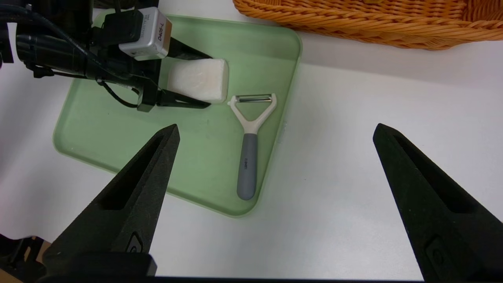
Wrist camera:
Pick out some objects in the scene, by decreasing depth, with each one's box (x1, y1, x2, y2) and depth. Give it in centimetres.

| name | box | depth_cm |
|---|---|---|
| green tray | [53, 16, 302, 217] | 42.7 |
| gray vegetable peeler | [228, 94, 277, 200] | 32.2 |
| brown wicker basket | [233, 0, 503, 50] | 23.5 |

